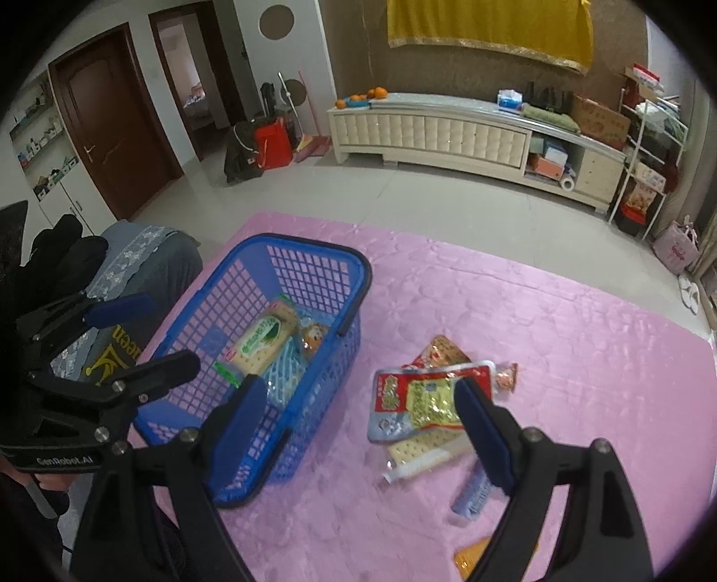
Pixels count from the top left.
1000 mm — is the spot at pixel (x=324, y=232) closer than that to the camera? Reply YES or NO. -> YES
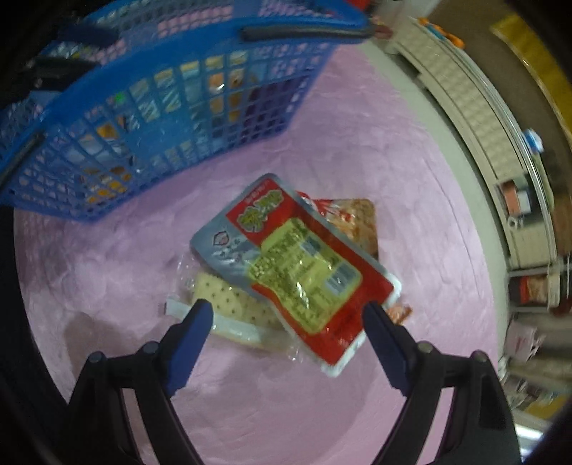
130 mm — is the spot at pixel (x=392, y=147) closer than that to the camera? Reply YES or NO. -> NO
